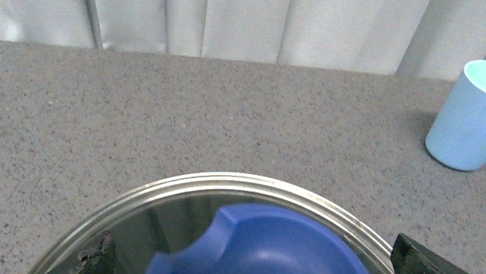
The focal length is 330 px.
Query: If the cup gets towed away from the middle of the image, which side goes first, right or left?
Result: right
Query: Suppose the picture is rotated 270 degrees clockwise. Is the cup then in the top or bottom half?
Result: top
